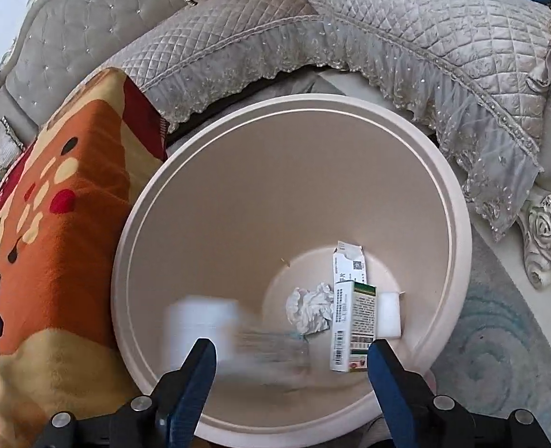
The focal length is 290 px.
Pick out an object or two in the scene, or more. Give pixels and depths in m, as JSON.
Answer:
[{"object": "green-and-white carton", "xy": [356, 319], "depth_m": 0.330}, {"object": "round rug", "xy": [498, 361], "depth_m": 0.373}, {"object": "white block", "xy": [391, 316], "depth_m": 0.325}, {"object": "crumpled tissue", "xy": [308, 309], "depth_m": 0.374}, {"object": "round beige trash bin", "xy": [451, 200], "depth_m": 0.146}]

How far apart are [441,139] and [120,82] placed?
1.989 ft

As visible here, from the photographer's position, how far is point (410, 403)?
6.5cm

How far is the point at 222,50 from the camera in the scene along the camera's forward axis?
86.1 centimetres

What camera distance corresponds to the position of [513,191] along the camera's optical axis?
1.165ft

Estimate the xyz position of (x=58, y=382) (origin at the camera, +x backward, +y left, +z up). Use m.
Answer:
(-0.111, 0.123, -0.080)

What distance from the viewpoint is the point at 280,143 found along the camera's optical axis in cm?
27.3

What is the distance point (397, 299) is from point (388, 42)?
56.9 cm

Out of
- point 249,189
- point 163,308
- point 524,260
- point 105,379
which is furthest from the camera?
point 524,260

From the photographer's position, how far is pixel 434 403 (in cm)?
6.3

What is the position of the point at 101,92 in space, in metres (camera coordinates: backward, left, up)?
(-0.344, 0.251, 0.203)

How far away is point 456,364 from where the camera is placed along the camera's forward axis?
1.323 feet

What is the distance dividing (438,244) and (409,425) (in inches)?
5.47

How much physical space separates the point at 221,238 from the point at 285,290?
13.4 cm

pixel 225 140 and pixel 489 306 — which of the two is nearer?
pixel 225 140

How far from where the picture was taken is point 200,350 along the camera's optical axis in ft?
0.334

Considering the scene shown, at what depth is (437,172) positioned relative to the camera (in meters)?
0.159

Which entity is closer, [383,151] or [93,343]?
[93,343]
